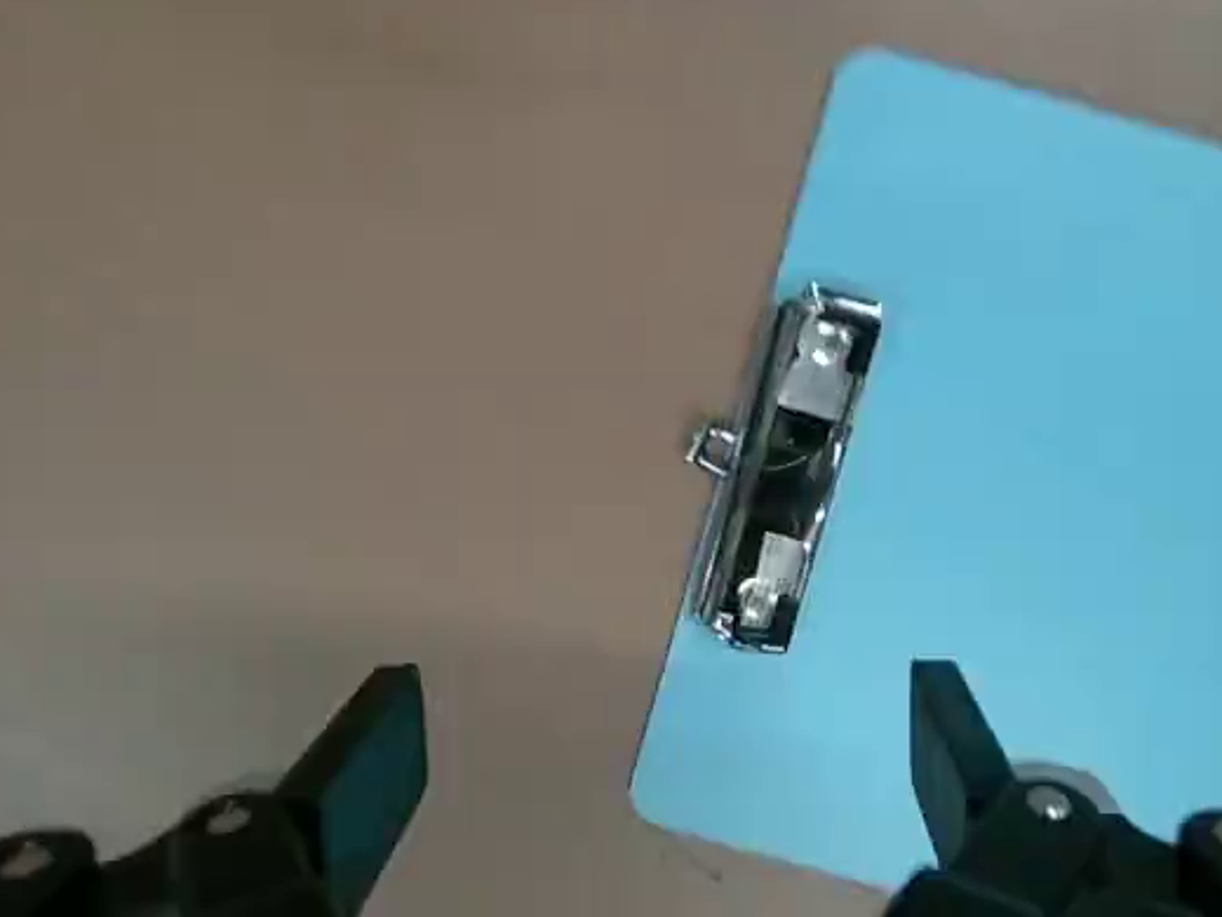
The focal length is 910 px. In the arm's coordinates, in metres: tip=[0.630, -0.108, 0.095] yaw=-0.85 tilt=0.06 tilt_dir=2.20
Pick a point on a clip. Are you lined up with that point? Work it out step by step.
Clip: at (781, 469)
Where the gripper would land: (713, 524)
Offset right in the picture ≈ 0.019 m
Offset up in the picture ≈ 0.015 m
Picture right, in the arm's axes = (cos(yaw), sin(yaw)) = (cos(-0.85), sin(-0.85)) = (0.660, -0.751)
Picture up, in the arm's axes = (-sin(yaw), cos(yaw)) = (0.751, 0.660)
Move = offset right × picture right + offset up × picture up = 0.019 × (0.660, -0.751) + 0.015 × (0.751, 0.660) = (0.024, -0.004) m
New position = tip + move = (0.630, -0.108) + (0.024, -0.004) = (0.654, -0.112) m
Length of the move = √(0.024² + (-0.004)²) = 0.024 m
Lined up (within 0.02 m)? 0.024 ≥ 0.02, so no
